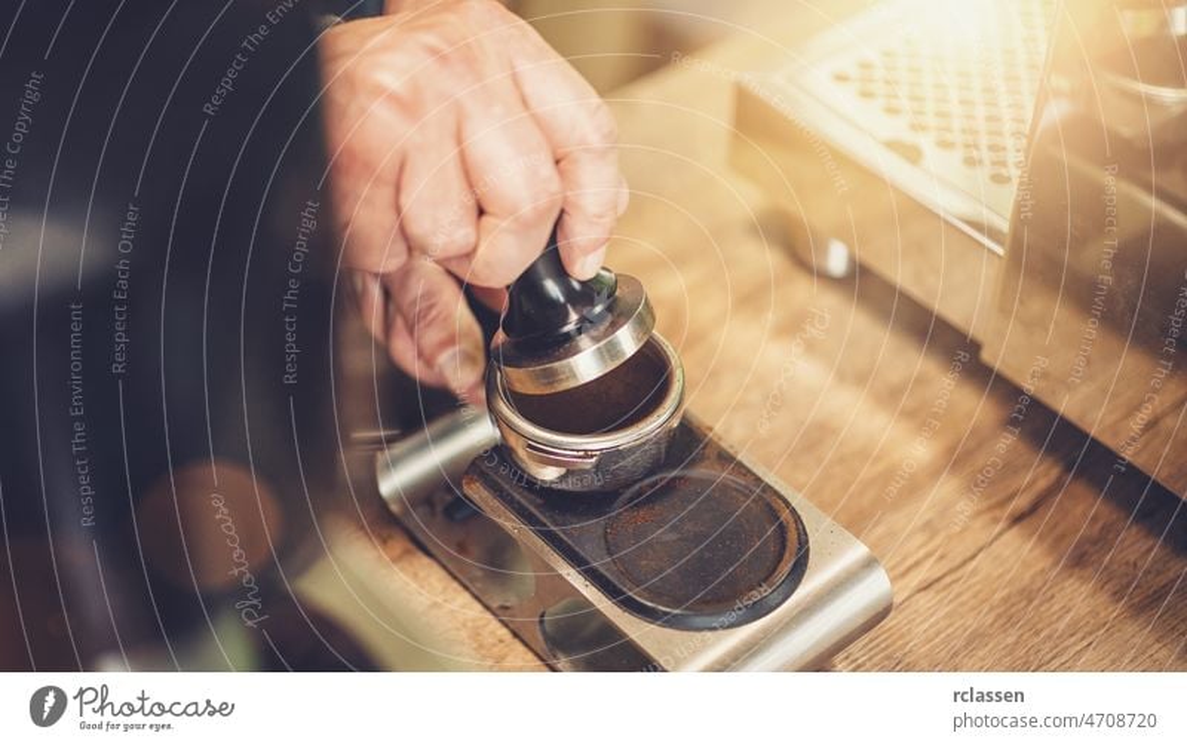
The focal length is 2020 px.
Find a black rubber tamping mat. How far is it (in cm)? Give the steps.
Position in the image: (669, 535)
Opposite edges: (468, 478), (806, 564)
Apparent size = sqrt((806 - 468)**2 + (564 - 478)**2) = 349 px
Actual size ~ 12.3 cm
Distance from the camera = focal length * actual size / apparent size = 2020 * 12.3 / 349 = 71.2 cm
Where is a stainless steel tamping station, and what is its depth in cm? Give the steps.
Position in the image: (620, 505)
Opposite edges: (456, 411), (834, 652)
Apparent size = sqrt((834 - 456)**2 + (652 - 411)**2) = 448 px
Actual size ~ 15.7 cm
Distance from the camera = focal length * actual size / apparent size = 2020 * 15.7 / 448 = 70.8 cm
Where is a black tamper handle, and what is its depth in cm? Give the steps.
Position in the image: (555, 302)
Opposite edges: (502, 324), (616, 279)
Apparent size = sqrt((616 - 502)**2 + (324 - 279)**2) = 123 px
Actual size ~ 4.1 cm
Distance from the camera = focal length * actual size / apparent size = 2020 * 4.1 / 123 = 67.3 cm
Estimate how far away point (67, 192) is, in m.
0.712
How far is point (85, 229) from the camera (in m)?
0.711
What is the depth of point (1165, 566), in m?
0.775
